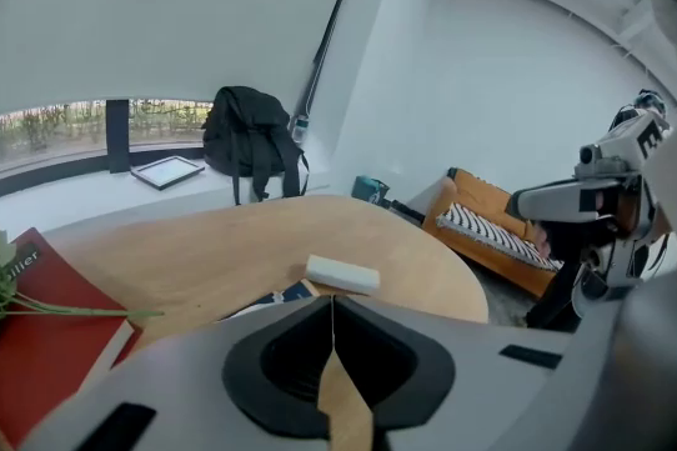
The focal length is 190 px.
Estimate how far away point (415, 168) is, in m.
1.74
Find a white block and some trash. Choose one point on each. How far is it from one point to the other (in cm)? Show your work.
White block: pixel (342, 275), depth ≈ 23.0 cm
Trash: pixel (292, 292), depth ≈ 19.1 cm
Gap in the image plane ≈ 5.7 cm
Depth gap = 23.0 − 19.1 = 3.9 cm
Total distance = √(gap in the image plane² + depth gap²) = √(5.7² + 3.9²) = 6.9 cm
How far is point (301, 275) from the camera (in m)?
0.26
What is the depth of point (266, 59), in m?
0.67
